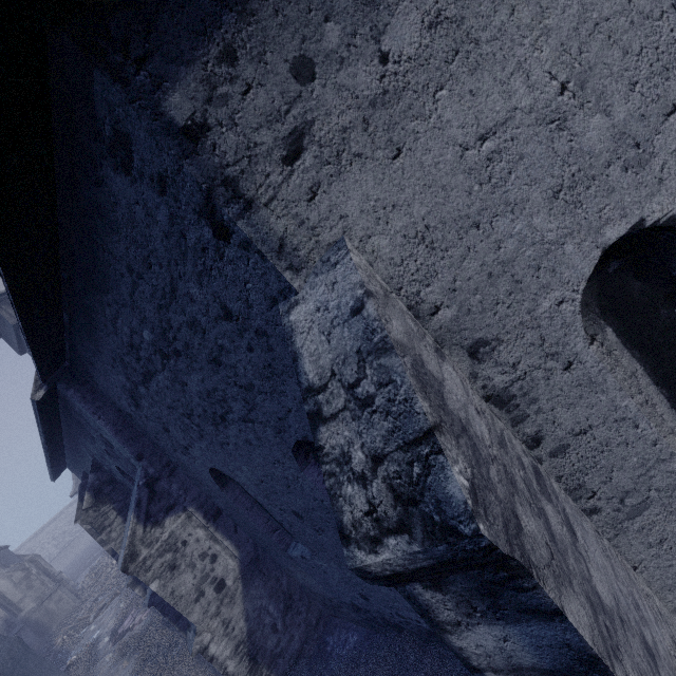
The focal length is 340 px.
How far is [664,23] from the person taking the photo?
192 centimetres

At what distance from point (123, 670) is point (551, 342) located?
17.9 metres

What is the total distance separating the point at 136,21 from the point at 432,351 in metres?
2.61

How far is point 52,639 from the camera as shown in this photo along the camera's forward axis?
22578mm

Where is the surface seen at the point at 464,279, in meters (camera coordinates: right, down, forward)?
(0.82, -0.38, 2.20)

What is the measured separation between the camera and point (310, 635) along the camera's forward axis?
6809 mm

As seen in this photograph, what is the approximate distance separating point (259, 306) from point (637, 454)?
2.90 meters

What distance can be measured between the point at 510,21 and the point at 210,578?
8317 mm

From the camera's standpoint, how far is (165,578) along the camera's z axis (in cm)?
590

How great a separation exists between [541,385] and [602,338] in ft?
1.79

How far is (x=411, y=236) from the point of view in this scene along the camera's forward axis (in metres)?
2.16

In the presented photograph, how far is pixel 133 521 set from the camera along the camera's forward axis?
596 cm

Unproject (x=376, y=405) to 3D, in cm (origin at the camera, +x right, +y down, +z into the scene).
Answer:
(18, 32, 162)

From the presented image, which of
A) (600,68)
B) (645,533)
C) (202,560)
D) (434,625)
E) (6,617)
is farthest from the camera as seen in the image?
(6,617)

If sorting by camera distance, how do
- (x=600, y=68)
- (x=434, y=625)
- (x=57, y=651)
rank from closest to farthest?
(x=434, y=625)
(x=600, y=68)
(x=57, y=651)

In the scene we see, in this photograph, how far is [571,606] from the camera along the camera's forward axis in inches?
55.1

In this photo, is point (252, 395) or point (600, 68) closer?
point (600, 68)

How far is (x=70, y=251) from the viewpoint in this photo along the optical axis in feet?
11.8

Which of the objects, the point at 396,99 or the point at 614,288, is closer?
the point at 396,99

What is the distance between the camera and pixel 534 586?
1.32 metres

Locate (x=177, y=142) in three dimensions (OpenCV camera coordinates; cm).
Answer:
(-99, -121, 209)

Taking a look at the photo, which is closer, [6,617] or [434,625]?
[434,625]

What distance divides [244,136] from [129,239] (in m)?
1.52
